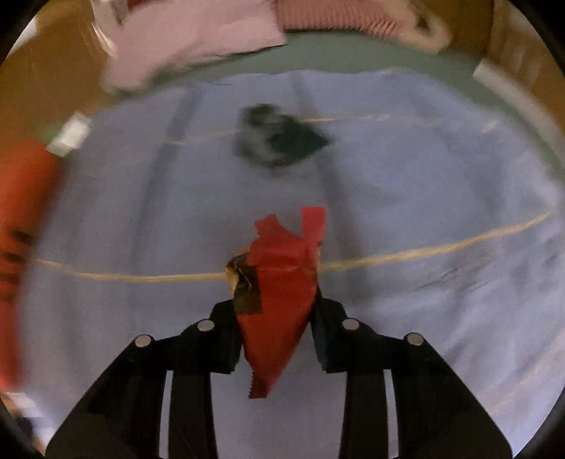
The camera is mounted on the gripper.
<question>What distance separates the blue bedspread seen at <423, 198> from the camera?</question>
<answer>14.3 cm</answer>
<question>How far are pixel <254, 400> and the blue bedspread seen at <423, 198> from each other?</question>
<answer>18.6 cm</answer>
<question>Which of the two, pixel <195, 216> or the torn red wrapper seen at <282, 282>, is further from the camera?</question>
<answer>pixel <195, 216></answer>
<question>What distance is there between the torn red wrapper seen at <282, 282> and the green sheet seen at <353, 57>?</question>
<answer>42.1 cm</answer>
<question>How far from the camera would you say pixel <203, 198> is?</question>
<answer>17.4 cm</answer>
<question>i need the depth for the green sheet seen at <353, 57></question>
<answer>29.3 cm</answer>
